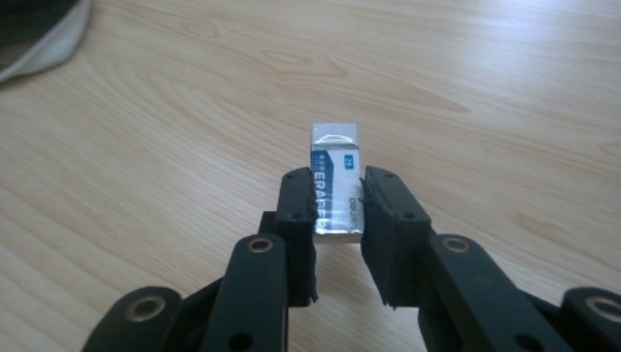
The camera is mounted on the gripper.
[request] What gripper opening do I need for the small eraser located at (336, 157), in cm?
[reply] 1.3 centimeters
